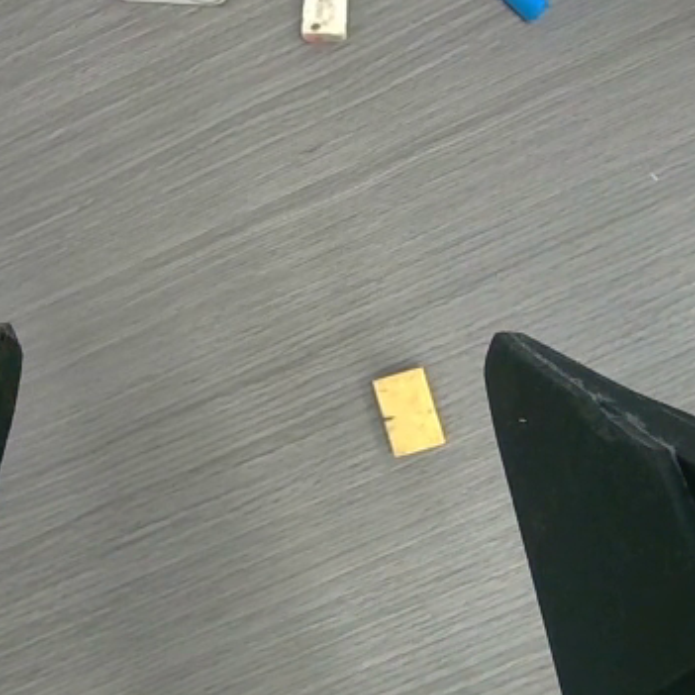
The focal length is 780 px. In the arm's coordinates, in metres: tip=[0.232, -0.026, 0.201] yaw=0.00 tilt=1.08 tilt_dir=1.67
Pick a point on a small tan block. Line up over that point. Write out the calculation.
Small tan block: at (404, 398)
Spot straight below the gripper: (343, 373)
Gap right in the picture ~ 0.026 m
Gap up in the picture ~ -0.011 m
Picture right, in the arm's axes = (cos(yaw), sin(yaw)) = (cos(0.00), sin(0.00)) = (1.000, 0.000)
Picture up, in the arm's axes = (-sin(yaw), cos(yaw)) = (0.000, 1.000)
Move = gap right * picture right + gap up * picture up = 0.026 * (1.000, 0.000) + (-0.011) * (0.000, 1.000) = (0.026, -0.011) m
New position = tip + move = (0.232, -0.026) + (0.026, -0.011) = (0.258, -0.037) m
Distance to move = sqrt(0.026**2 + (-0.011)**2) = 0.028 m
Lined up before the move (within 0.02 m)? 0.028 >= 0.02, so no
